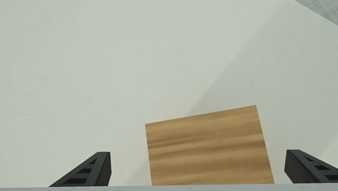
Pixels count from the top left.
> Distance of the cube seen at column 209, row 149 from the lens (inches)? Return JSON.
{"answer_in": 6.0}
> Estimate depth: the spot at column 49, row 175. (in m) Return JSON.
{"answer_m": 0.223}
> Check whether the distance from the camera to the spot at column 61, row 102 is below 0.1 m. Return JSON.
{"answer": false}
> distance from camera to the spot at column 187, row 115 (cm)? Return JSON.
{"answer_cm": 22.0}
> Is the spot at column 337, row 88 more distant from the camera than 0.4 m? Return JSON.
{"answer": false}
